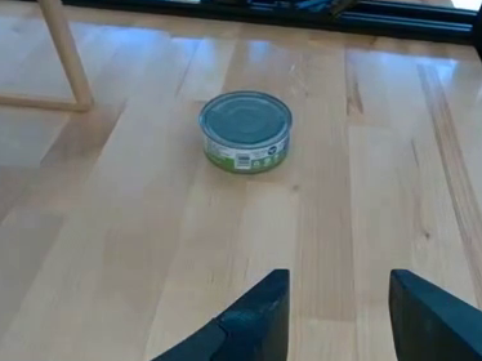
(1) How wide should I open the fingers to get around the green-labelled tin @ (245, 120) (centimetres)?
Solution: 7.5 cm.
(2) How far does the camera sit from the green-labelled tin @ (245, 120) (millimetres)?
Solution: 380 mm.
